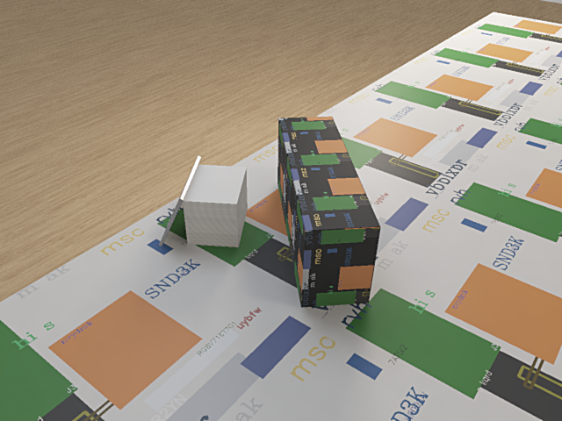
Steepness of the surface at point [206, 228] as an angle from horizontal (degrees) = 90
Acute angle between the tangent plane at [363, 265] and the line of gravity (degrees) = 0
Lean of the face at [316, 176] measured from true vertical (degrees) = 90
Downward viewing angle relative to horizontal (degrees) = 35
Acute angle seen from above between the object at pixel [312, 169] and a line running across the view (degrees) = 84
